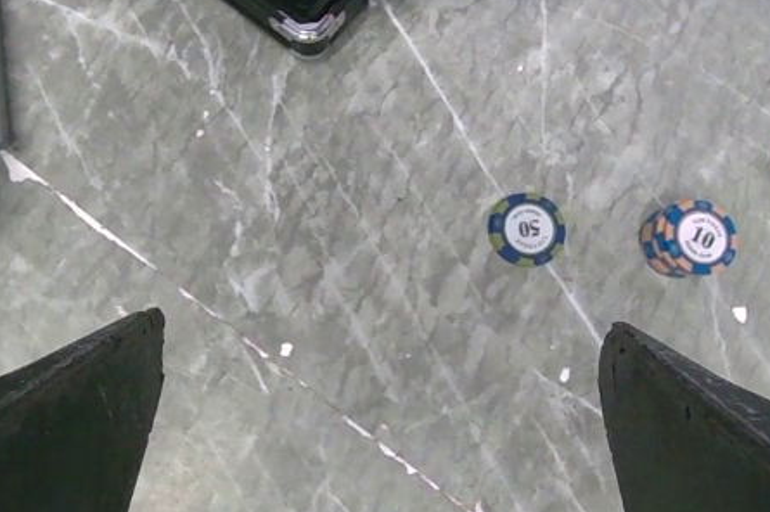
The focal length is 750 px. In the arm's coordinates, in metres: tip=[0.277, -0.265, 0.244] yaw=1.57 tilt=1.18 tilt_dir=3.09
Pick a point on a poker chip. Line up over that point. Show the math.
Poker chip: at (526, 224)
Going straight down, the gripper lands at: (337, 410)
Gap right in the picture ~ 0.096 m
Gap up in the picture ~ 0.097 m
Picture right, in the arm's axes = (cos(yaw), sin(yaw)) = (cos(1.57), sin(1.57)) = (0.001, 1.000)
Picture up, in the arm's axes = (-sin(yaw), cos(yaw)) = (-1.000, 0.001)
Move = gap right * picture right + gap up * picture up = 0.096 * (0.001, 1.000) + 0.097 * (-1.000, 0.001) = (-0.097, 0.096) m
Goal = tip + move = (0.277, -0.265) + (-0.097, 0.096) = (0.180, -0.169) m
Distance to move = sqrt((-0.097)**2 + 0.096**2) = 0.136 m
Lined up before the move (within 0.02 m)? 0.136 >= 0.02, so no
